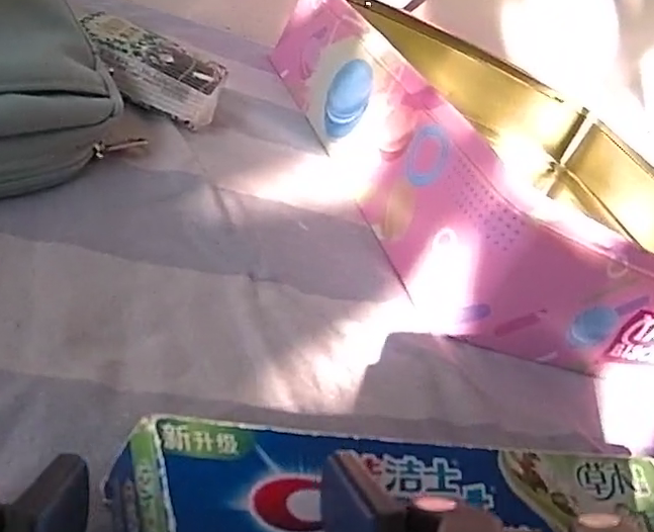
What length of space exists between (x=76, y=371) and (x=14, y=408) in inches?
0.96

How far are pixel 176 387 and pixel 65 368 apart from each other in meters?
0.034

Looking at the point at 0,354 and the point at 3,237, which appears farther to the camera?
the point at 3,237

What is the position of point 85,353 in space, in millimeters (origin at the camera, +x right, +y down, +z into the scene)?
(-68, 25, 205)

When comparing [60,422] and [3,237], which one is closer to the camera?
[60,422]

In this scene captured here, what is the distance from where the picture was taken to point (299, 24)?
1.639 ft

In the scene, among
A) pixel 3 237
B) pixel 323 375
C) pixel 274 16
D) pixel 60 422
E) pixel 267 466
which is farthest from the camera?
pixel 274 16

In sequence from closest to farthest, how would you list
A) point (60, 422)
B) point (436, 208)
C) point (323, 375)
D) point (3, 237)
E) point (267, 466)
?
1. point (267, 466)
2. point (60, 422)
3. point (3, 237)
4. point (323, 375)
5. point (436, 208)

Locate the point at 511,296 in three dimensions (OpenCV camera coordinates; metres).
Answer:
(0.079, 0.012, 0.315)

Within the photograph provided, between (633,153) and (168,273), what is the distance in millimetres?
498

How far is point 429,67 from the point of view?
59.3 centimetres

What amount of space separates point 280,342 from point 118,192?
3.41 inches

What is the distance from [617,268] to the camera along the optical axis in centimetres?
32.3

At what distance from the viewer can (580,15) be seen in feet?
2.173

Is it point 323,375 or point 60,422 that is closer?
point 60,422

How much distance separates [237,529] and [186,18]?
45.5cm

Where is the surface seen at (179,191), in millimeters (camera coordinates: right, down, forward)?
(-60, -31, 303)

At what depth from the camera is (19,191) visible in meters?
0.245

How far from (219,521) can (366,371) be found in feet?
0.449

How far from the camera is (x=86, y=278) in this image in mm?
231

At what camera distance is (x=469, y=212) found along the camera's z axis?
12.28 inches

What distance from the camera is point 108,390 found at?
0.199 m

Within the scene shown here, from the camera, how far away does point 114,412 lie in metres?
0.194
